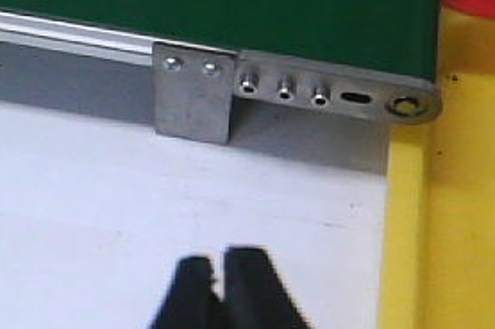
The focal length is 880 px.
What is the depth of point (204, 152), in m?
0.40
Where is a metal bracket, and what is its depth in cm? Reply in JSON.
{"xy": [193, 79], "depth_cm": 35.6}
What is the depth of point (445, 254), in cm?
37.1
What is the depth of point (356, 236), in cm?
37.6
